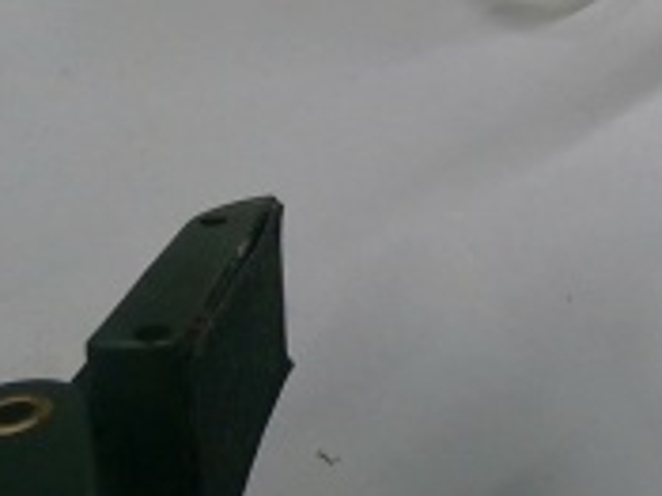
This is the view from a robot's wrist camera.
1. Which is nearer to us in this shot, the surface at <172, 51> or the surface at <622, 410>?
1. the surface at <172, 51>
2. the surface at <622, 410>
2
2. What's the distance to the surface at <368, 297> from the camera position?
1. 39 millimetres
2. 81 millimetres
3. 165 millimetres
3
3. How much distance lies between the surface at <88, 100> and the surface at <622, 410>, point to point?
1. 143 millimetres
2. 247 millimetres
1
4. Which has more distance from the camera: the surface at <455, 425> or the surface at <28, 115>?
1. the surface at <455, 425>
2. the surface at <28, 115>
2
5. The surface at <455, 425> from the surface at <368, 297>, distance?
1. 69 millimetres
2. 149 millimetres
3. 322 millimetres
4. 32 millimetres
4
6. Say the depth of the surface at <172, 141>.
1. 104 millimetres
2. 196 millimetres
2
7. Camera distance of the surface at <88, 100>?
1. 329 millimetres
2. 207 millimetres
2
